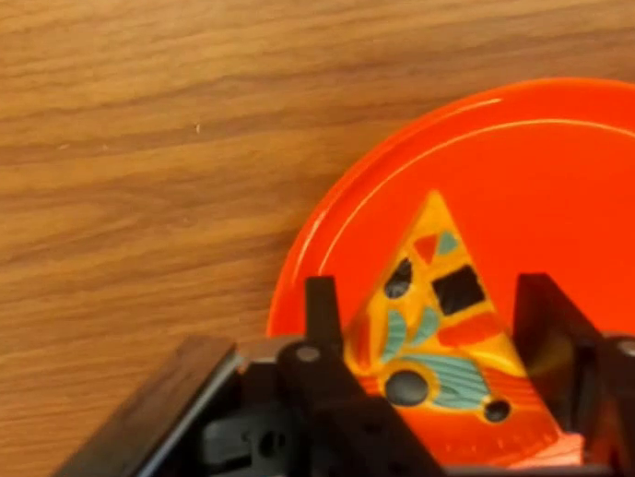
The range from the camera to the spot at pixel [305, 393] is 110 millimeters.
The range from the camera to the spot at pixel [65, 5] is 225 millimeters.
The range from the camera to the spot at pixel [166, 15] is 224 millimeters.
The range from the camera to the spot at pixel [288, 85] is 227 millimeters.
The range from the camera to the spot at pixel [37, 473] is 264 millimeters.
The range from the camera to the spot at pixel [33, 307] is 249 millimeters.
